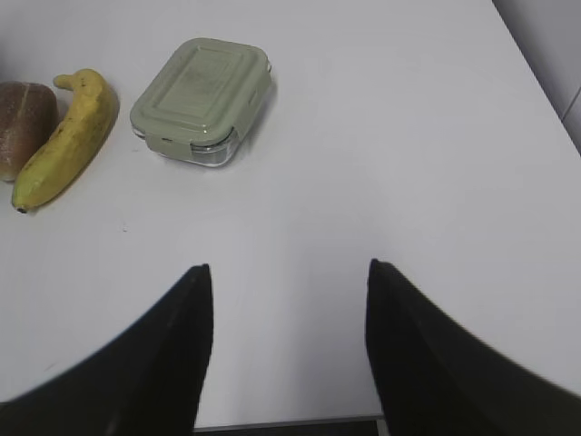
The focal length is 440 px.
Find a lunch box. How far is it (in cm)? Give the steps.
Pixel: (201, 101)
Edges: (164, 157), (243, 44)
Size in pixels = √((243 - 164)² + (157 - 44)²) = 138 px
Real size ≈ 14.2 cm
Distance = focal length · real size / size in pixels = 440 · 14.2 / 138 = 45.3 cm
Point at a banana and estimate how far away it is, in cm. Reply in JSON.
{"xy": [66, 136], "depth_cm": 42.8}
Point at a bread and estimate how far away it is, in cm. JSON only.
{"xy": [20, 123], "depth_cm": 42.3}
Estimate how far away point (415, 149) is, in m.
0.45
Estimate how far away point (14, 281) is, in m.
0.38
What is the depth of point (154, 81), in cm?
43.5
